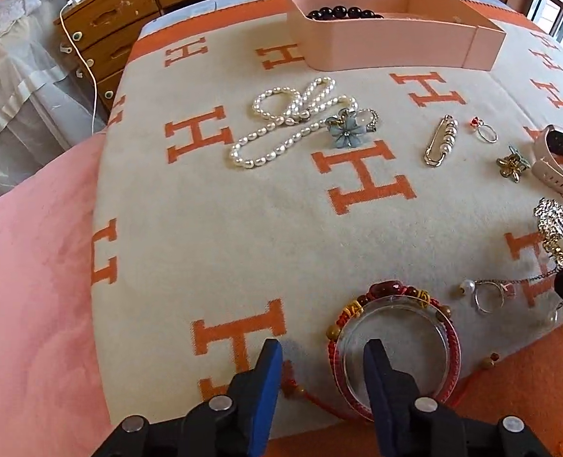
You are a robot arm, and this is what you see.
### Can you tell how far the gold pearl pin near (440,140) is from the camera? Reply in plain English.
About 163 mm from the camera.

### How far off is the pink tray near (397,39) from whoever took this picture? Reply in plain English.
Roughly 182 mm.

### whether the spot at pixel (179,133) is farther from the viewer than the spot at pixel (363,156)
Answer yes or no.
yes

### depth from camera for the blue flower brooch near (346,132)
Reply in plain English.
About 169 mm.

